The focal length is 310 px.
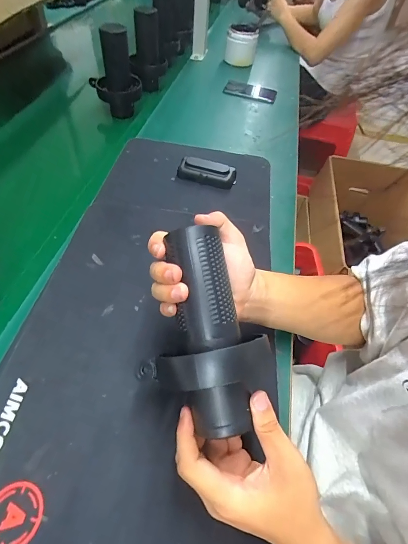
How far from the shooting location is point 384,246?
155.8 centimetres

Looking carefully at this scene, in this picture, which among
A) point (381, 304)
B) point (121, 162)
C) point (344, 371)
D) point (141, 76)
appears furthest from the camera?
point (141, 76)

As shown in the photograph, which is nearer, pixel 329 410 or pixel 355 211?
pixel 329 410

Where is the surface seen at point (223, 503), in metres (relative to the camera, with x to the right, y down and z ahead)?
(0.014, 0.166, 0.237)

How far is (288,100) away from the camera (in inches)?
33.17

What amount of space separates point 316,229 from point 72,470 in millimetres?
1567

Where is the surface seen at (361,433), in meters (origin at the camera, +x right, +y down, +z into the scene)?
(0.191, 0.196, 0.395)

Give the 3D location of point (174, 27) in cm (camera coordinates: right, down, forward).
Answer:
(-8.9, -72.8, 88.2)

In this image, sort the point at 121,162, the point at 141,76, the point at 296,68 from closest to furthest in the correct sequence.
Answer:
the point at 121,162
the point at 141,76
the point at 296,68

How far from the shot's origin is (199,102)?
3.557 feet

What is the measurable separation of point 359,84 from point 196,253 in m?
1.460

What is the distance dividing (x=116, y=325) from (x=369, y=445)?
1.098 ft

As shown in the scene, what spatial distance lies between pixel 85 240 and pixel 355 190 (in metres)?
1.411

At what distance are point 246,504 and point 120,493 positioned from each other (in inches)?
4.93

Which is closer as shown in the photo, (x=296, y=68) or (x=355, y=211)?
(x=296, y=68)

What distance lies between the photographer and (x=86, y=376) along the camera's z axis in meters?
0.352

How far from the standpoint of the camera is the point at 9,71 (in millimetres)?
1133

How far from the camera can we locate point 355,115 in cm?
158.3

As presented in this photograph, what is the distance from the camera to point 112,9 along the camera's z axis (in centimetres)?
125.1

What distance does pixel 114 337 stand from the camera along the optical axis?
381 mm

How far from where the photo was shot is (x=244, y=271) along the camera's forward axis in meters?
0.301

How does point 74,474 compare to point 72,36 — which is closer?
point 74,474

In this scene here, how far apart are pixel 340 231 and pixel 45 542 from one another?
1.609 m
